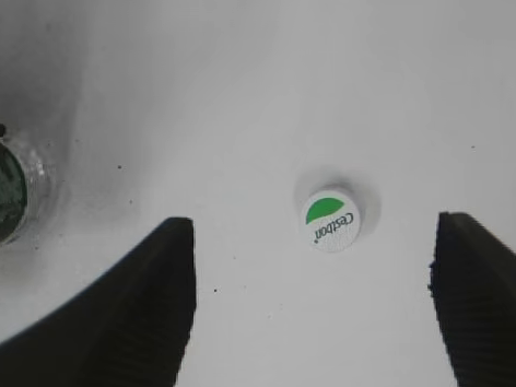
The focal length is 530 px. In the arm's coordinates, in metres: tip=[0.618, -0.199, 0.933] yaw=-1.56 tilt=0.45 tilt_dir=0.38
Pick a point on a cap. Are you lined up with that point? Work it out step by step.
Cap: pixel (329, 218)
Where the gripper would land: (362, 187)
Error right in the picture ≈ -0.017 m
Error up in the picture ≈ -0.015 m
Picture right, in the arm's axes = (cos(yaw), sin(yaw)) = (cos(-1.56), sin(-1.56)) = (0.011, -1.000)
Picture up, in the arm's axes = (-sin(yaw), cos(yaw)) = (1.000, 0.011)
Move = error right × picture right + error up × picture up = -0.017 × (0.011, -1.000) + (-0.015) × (1.000, 0.011) = (-0.015, 0.017) m
Target = tip + move = (0.618, -0.199) + (-0.015, 0.017) = (0.603, -0.182) m
Distance to move = √((-0.015)² + 0.017²) = 0.023 m
Lined up (within 0.02 m)? 0.023 ≥ 0.02, so no
